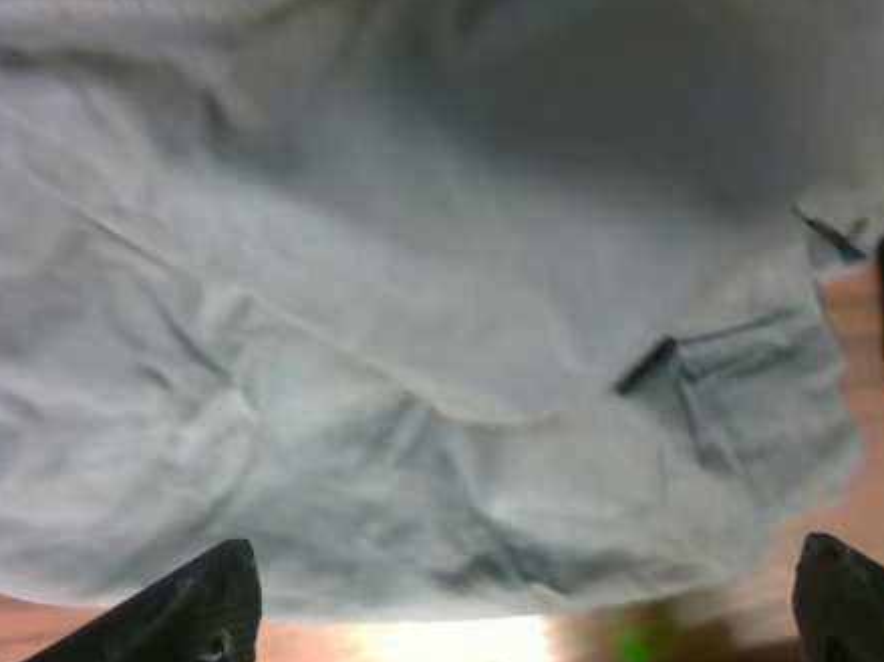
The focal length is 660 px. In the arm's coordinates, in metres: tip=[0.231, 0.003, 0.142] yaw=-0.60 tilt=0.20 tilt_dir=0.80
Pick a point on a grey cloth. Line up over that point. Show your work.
Grey cloth: at (311, 234)
Going straight down, the gripper lands at: (509, 356)
Gap right in the image ≈ -0.070 m
Gap up in the image ≈ 0.042 m
Image right, in the arm's axes = (cos(yaw), sin(yaw)) = (cos(-0.60), sin(-0.60)) = (0.825, -0.565)
Image up, in the arm's axes = (-sin(yaw), cos(yaw)) = (0.565, 0.825)
Move = gap right × image right + gap up × image up = -0.070 × (0.825, -0.565) + 0.042 × (0.565, 0.825) = (-0.034, 0.074) m
New position = tip + move = (0.231, 0.003) + (-0.034, 0.074) = (0.197, 0.077) m
Distance to move = √((-0.034)² + 0.074²) = 0.081 m
Already lined up (within 0.02 m)? 0.081 ≥ 0.02, so no
